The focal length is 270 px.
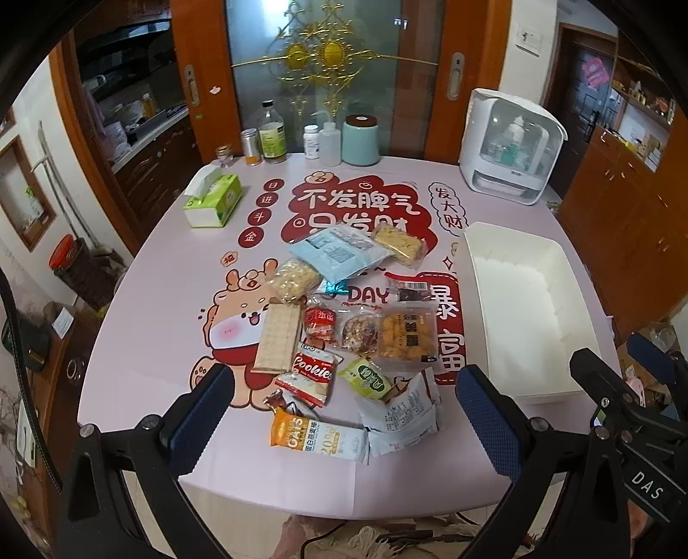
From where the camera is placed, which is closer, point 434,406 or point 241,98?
point 434,406

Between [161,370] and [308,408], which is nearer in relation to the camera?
[308,408]

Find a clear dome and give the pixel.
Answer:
(512,146)

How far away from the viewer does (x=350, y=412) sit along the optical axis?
0.329 m

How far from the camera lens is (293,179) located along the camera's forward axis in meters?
0.653

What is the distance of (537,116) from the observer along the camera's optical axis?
427 millimetres

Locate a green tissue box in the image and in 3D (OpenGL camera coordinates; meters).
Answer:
[213, 200], at (-0.278, 0.196, -0.500)

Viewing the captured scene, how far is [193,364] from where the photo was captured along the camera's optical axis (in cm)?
35.9

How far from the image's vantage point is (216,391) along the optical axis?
9.1 centimetres

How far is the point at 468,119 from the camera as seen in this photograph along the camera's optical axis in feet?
1.894

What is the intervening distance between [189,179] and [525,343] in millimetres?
2080

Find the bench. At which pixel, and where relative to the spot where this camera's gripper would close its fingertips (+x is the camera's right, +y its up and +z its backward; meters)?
[164, 275], offset (-0.372, 0.067, -0.331)

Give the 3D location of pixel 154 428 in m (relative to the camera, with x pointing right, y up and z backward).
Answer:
(-0.060, -0.044, -0.060)

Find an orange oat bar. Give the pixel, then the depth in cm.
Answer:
[316,437], 28.5 cm

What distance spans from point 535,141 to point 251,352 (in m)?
0.812

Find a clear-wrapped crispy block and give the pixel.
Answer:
(400, 245)

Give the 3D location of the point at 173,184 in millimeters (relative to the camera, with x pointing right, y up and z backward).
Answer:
(-1138, 721, -1408)

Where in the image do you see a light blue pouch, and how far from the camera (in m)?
[340,254], 0.427 m

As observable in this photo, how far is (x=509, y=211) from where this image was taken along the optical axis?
601 mm

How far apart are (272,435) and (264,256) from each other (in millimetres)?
325

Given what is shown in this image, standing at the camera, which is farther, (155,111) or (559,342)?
(155,111)

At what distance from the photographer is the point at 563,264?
39.2cm

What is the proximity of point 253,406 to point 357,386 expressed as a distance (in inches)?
5.87
